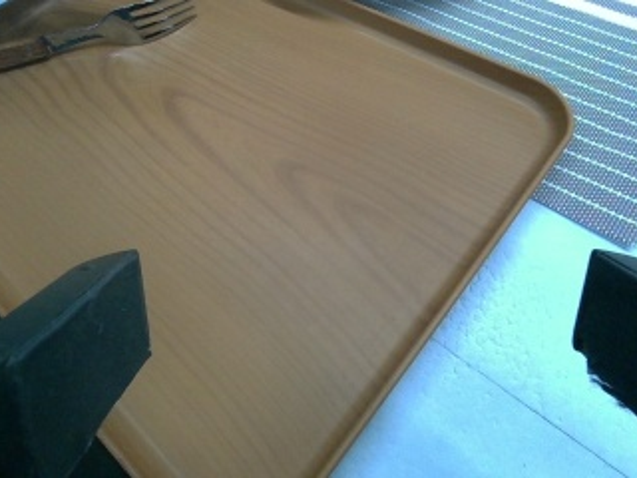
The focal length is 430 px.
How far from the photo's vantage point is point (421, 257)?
7.79 inches

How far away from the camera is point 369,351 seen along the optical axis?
0.587ft

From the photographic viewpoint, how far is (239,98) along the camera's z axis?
0.851 feet

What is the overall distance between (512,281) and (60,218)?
0.755 ft

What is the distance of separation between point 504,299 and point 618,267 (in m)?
0.114

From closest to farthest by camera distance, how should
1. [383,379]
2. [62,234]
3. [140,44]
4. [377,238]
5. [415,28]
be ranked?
[383,379] → [377,238] → [62,234] → [415,28] → [140,44]

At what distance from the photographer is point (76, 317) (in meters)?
0.066

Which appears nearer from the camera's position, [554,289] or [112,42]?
[554,289]

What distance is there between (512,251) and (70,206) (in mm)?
228

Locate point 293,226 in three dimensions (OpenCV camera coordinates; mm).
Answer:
(-12, -6, 212)

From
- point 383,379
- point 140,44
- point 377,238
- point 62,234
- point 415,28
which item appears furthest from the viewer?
point 140,44

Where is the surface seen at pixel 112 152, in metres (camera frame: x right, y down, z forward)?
(-0.119, -0.050, 0.249)

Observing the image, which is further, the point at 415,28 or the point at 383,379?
the point at 415,28

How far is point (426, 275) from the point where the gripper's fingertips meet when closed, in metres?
0.090

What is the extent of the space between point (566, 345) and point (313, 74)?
0.198 metres

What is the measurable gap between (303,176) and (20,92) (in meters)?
0.208

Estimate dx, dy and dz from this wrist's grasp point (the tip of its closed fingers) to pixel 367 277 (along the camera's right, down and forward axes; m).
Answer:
(0.013, 0.009, 0.083)

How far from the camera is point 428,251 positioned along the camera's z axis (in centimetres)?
19.9

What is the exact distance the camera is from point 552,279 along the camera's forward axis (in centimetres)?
19.1

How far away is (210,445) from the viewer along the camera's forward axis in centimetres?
16.7

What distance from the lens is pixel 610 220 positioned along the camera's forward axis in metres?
0.202

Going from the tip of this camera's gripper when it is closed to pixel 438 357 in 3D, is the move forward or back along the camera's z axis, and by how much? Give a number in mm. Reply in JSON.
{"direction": "forward", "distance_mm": 66}

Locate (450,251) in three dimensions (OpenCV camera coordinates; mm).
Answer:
(61, 6, 198)

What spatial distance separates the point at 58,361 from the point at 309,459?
0.405 ft

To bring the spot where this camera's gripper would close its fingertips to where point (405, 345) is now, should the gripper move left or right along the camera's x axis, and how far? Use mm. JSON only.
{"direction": "right", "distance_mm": 27}

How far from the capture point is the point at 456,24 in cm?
27.9

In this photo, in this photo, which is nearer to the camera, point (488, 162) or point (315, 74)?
point (488, 162)
